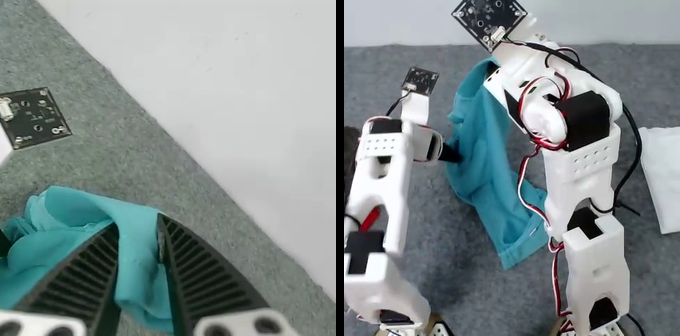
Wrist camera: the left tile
What's farther from the viewpoint: the spot at <51, 314> or the spot at <236, 35>?
spot at <236, 35>
Is it the spot at <309, 55> or the pale wall at <257, 106> that's farther from the camera?
pale wall at <257, 106>
How far off is the spot at <283, 99> from whoever took this picture? In cm, please. Digits only.
38.2
